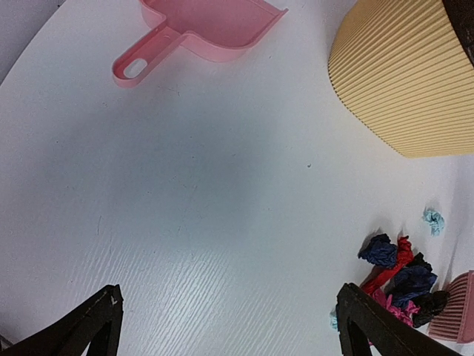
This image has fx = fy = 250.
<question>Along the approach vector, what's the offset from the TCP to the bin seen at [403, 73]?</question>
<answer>12.8 cm</answer>
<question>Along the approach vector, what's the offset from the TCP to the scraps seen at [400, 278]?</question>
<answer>11.1 cm</answer>
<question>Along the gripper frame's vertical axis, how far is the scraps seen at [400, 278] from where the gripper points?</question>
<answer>14.3 cm down</answer>
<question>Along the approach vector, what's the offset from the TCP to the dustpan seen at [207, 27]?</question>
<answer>22.1 cm</answer>
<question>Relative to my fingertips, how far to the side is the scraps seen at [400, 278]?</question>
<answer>21.9 cm to the right</answer>
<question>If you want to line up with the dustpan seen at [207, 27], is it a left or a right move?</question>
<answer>left</answer>
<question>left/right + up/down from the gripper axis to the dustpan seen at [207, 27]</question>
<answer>2.4 cm to the left, 12.7 cm up</answer>
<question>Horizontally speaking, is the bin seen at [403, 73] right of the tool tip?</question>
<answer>yes</answer>
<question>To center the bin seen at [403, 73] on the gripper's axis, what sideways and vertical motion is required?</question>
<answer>14.9 cm to the right, 9.2 cm up</answer>
